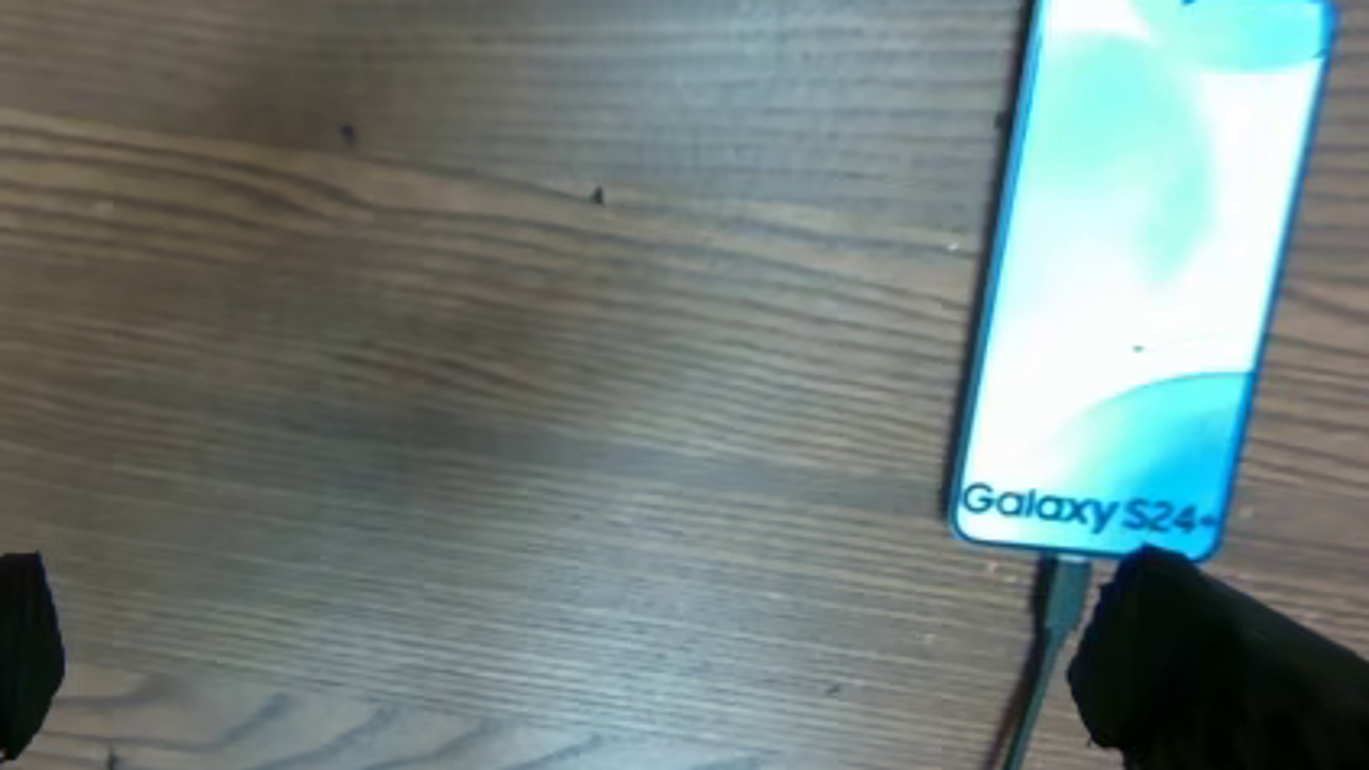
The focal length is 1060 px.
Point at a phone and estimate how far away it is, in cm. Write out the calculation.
Location: (1179, 63)
Endpoints: (995, 238), (1275, 290)
Apparent size = sqrt((1275 - 995)^2 + (290 - 238)^2) = 285 px
Physical size ≈ 7.5 cm
Depth = focal length * physical size / apparent size = 1060 * 7.5 / 285 = 27.9 cm
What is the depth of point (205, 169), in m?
0.284
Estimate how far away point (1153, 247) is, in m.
0.274
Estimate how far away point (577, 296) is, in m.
0.288
